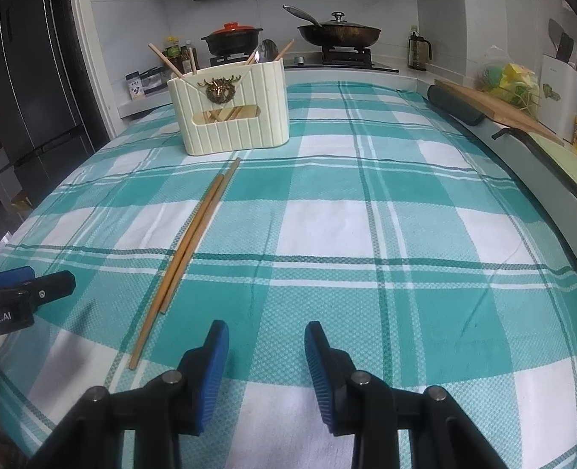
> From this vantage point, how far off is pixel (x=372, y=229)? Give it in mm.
215 millimeters
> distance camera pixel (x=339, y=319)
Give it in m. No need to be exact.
0.15 meters
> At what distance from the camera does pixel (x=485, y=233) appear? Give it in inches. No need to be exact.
8 inches
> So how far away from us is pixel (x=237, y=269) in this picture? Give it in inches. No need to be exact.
7 inches
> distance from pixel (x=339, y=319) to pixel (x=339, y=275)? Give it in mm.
35 millimeters
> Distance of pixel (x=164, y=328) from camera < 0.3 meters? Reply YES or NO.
YES
